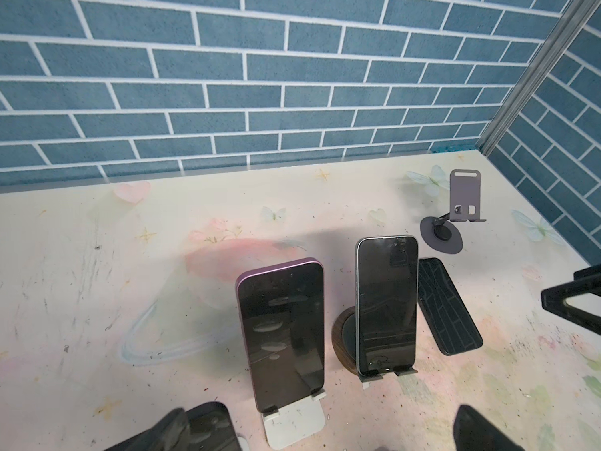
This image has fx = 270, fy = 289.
Question: Considering the gripper fingers open to 1 inch, is the purple phone at (279, 292) too wide to fit between them? Write 1 for yes and 0 for no.
Answer: 1

Question: In relation to the pale-edged phone at (386, 255), is the purple phone at (279, 292) right or left in the image?
Answer: left

Question: relative to the white stand at (298, 419), is the purple phone at (279, 292) down or up in the photo
Answer: up

